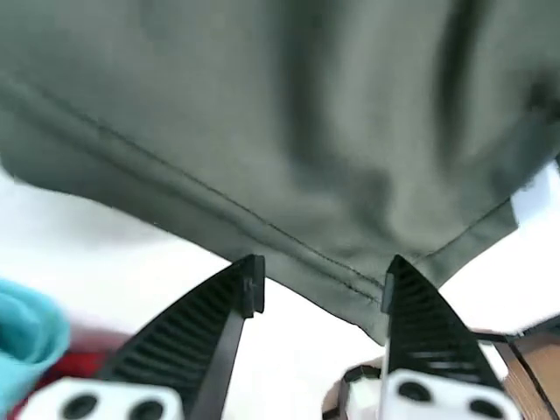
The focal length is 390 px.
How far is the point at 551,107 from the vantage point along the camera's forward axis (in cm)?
13.4

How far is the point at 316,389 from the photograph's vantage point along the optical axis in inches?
10.76

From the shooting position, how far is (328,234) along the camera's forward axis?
0.502 ft

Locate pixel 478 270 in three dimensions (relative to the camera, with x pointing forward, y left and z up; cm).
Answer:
(20.4, -10.2, -3.1)

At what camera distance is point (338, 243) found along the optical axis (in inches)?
6.23

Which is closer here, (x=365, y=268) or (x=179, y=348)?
(x=179, y=348)

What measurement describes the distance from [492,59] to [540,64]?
0.02 meters

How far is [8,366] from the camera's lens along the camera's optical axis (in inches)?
4.74

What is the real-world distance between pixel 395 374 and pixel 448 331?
0.02 meters

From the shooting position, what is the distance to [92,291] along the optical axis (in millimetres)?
144

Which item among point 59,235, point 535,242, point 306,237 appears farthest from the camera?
point 535,242

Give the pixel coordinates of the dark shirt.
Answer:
[280, 131]

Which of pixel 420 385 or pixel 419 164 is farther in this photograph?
pixel 419 164

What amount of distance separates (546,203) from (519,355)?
0.15 metres

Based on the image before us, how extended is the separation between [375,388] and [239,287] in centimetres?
18.5

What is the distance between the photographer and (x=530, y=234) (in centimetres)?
19.2

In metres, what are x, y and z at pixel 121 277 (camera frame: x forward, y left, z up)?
(0.142, 0.057, -0.024)

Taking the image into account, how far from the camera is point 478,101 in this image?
129 millimetres
